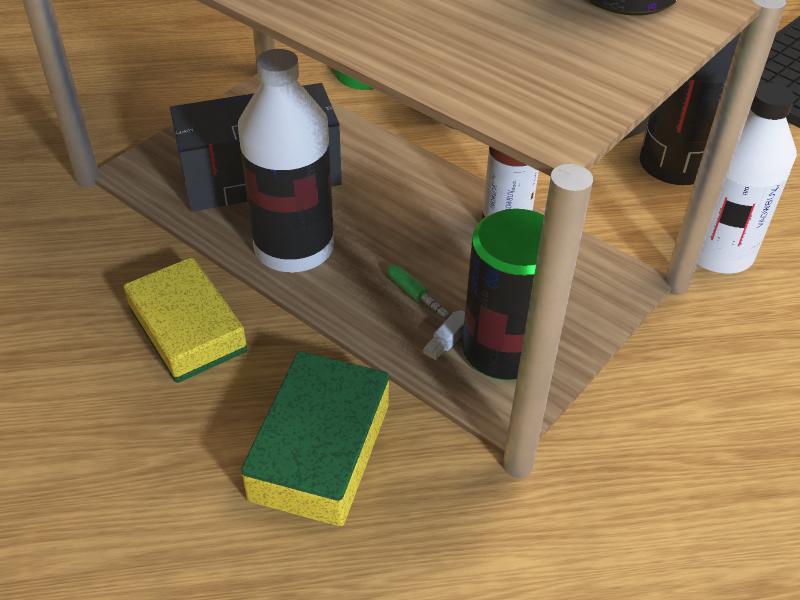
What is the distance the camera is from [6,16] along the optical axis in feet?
3.568

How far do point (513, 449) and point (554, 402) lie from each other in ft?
0.246

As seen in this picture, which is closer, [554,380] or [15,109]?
[554,380]

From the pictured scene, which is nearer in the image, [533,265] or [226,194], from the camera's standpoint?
[533,265]

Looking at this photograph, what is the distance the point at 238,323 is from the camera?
73.5 cm

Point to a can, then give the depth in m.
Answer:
[500,290], 0.657 m

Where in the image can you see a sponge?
(317, 438)

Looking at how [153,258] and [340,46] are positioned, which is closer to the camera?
[340,46]

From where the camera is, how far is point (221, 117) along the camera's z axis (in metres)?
0.835

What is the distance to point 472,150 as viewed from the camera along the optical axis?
93.2 centimetres

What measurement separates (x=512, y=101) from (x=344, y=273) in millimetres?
304

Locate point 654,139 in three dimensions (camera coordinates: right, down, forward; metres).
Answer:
(0.236, -0.149, 0.887)

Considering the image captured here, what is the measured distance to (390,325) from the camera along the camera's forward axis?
766mm

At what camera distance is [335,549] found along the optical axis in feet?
2.090

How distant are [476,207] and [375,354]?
0.196 m

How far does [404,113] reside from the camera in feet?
3.190

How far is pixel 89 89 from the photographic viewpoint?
0.993 m

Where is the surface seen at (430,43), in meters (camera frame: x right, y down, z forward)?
(0.018, -0.155, 0.576)

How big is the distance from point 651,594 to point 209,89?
26.15 inches
